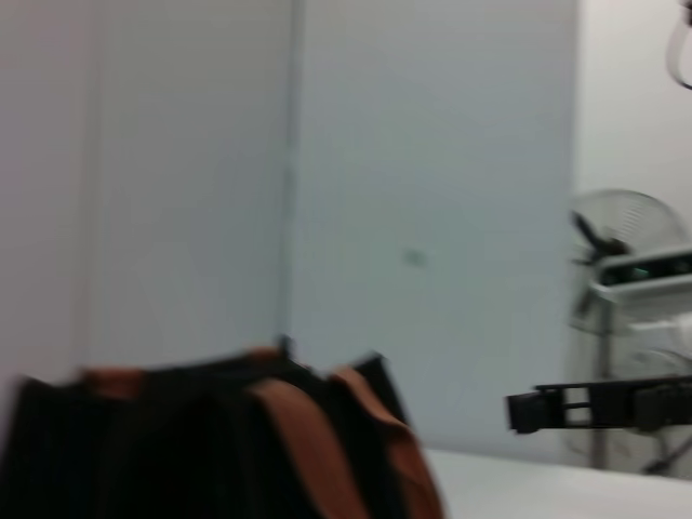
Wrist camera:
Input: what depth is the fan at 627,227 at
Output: Approximately 2396 millimeters.
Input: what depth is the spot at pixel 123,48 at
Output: Approximately 649 millimeters.
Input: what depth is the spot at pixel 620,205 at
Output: Approximately 2413 millimeters.
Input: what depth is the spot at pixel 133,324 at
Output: Approximately 683 millimeters.
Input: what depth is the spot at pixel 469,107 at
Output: Approximately 884 millimeters.
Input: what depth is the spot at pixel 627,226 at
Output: Approximately 2396 millimeters.
